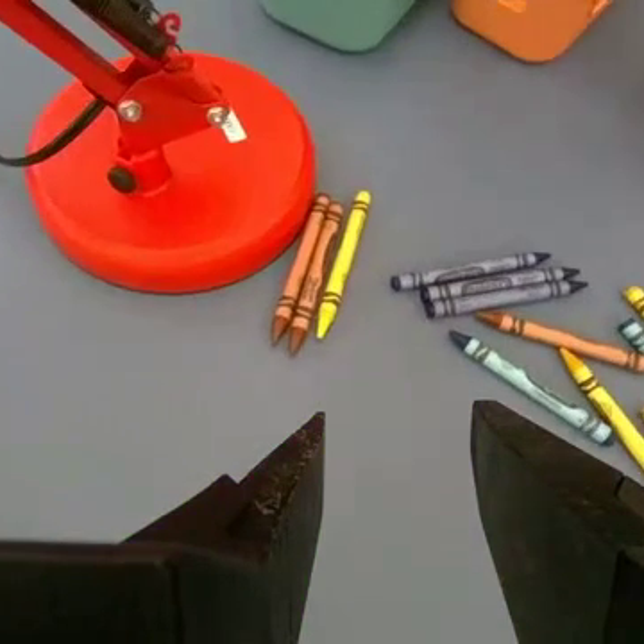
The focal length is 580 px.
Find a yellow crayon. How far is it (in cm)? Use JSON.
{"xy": [637, 297], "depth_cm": 30.8}
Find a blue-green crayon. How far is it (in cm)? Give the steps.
Position in the image: (573, 414)
Endpoints: (450, 331), (612, 439)
Apparent size = √((612 - 450)² + (439 - 331)²) = 195 px
True size ≈ 9.1 cm
Depth = focal length · true size / apparent size = 580 · 9.1 / 195 = 27.1 cm
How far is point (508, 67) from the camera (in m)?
0.39
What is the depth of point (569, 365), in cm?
28.7
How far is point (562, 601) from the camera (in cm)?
7.0
